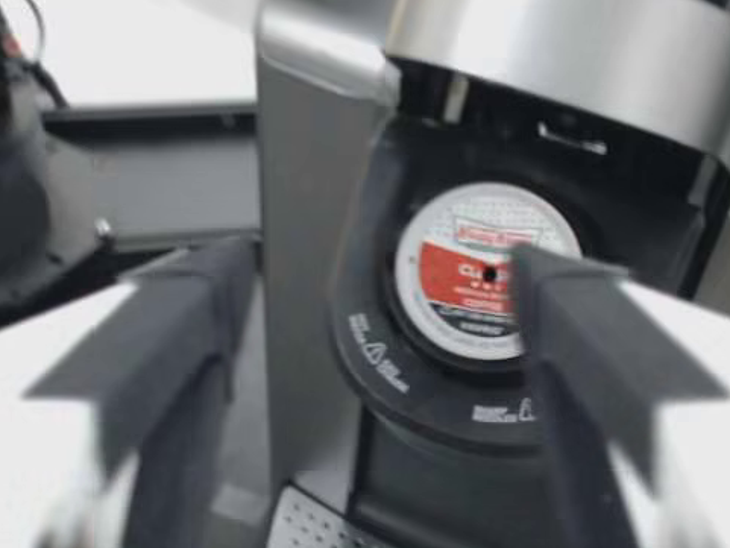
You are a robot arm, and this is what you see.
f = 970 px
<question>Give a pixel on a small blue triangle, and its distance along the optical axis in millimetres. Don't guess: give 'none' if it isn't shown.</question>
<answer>none</answer>
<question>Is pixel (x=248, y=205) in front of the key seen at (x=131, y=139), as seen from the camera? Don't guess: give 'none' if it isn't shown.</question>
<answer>none</answer>
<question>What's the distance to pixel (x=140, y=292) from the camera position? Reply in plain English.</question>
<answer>97 mm from the camera.</answer>
